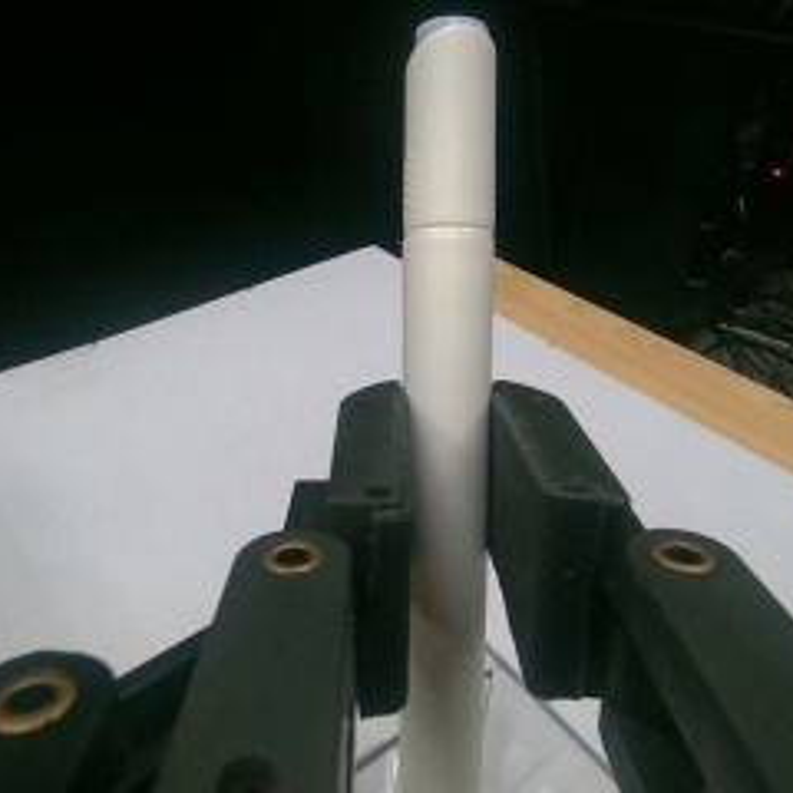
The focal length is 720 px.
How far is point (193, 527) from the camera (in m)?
0.360
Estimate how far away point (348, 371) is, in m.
0.474
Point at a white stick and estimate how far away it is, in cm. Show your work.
Position in the image: (451, 110)
Edges: (409, 404), (485, 405)
Span in pixels = √((485 - 409)² + (405 - 404)²) = 76 px
Actual span ≈ 1.0 cm
Distance from the camera = focal length × actual span / span in pixels = 720 × 1.0 / 76 = 9.5 cm
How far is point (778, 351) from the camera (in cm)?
177.1
